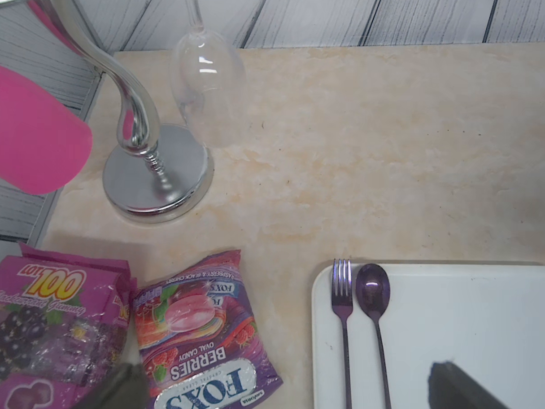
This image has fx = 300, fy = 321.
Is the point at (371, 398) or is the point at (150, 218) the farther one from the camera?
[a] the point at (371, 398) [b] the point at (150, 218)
[b]
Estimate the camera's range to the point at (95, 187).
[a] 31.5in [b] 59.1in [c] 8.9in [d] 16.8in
[d]
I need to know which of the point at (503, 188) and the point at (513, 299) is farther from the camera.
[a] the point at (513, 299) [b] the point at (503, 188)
[b]
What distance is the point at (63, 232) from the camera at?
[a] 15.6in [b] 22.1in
[a]
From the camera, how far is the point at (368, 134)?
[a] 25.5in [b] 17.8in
[b]
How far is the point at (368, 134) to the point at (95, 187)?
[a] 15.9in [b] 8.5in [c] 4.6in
[a]
